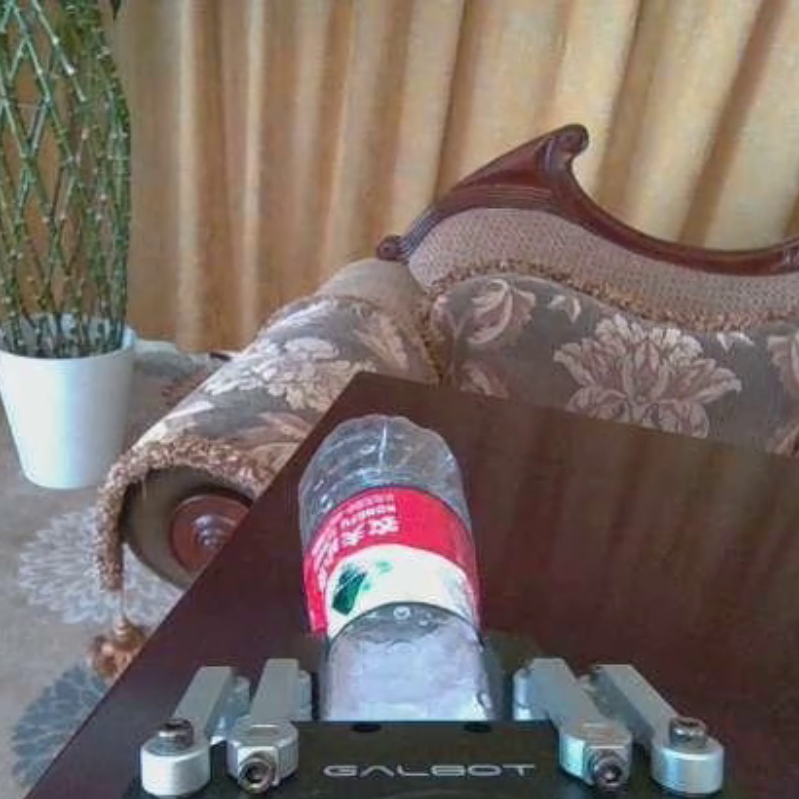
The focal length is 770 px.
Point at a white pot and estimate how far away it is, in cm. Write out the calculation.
Location: (65, 404)
Endpoints: (4, 408), (127, 408)
Span in pixels = 127 - 4 = 123 px
Actual span ≈ 27.1 cm
Distance = focal length * actual span / span in pixels = 770 * 27.1 / 123 = 169.7 cm
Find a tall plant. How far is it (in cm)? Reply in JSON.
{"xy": [53, 115], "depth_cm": 147.1}
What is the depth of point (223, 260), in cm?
228.1
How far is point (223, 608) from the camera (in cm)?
29.4
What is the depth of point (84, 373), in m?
1.705
